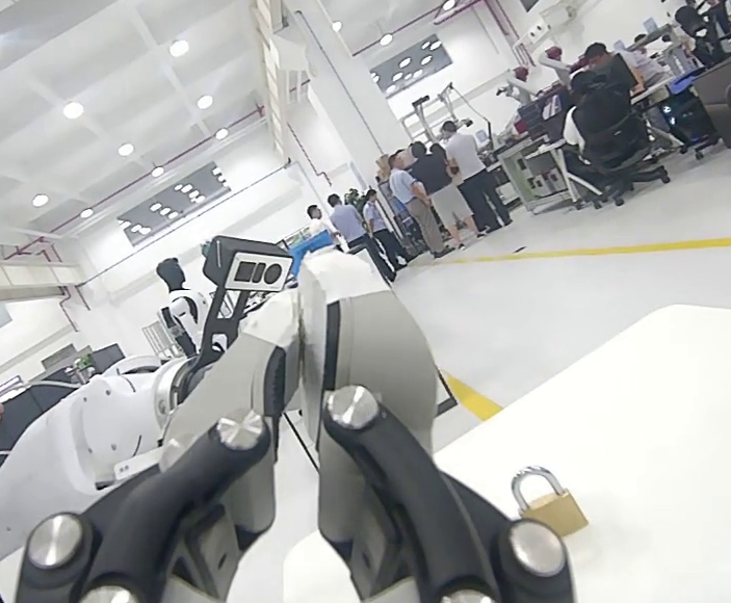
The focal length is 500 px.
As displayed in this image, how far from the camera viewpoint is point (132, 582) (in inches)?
2.69

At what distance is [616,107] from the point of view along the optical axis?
4422 millimetres

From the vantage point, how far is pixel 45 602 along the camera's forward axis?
68 millimetres

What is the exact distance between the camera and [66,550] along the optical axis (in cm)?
7.2

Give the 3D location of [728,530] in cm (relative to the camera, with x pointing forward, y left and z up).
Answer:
(35.0, -23.2, -14.6)

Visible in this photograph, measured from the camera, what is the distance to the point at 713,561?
1.101 feet

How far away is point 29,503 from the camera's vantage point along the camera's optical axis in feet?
1.493

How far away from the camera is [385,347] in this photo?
11.9 centimetres

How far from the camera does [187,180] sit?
6716 mm

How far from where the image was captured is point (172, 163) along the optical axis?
21.679 feet

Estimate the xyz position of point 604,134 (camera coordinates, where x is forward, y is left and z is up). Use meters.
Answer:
(4.490, -2.008, 1.415)

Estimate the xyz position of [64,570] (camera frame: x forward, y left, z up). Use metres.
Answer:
(0.070, 0.046, -0.042)
